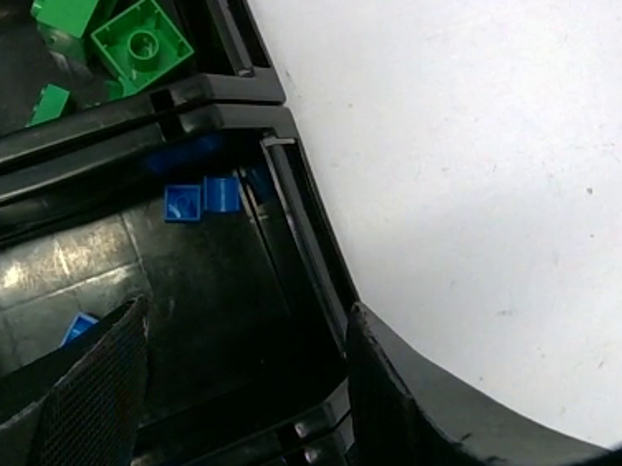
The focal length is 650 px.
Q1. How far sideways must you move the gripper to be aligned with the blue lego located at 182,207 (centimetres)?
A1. Maybe 3.5 centimetres to the left.

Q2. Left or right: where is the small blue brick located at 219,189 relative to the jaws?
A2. Left!

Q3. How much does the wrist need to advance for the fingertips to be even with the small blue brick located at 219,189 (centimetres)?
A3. About 12.0 centimetres along the axis.

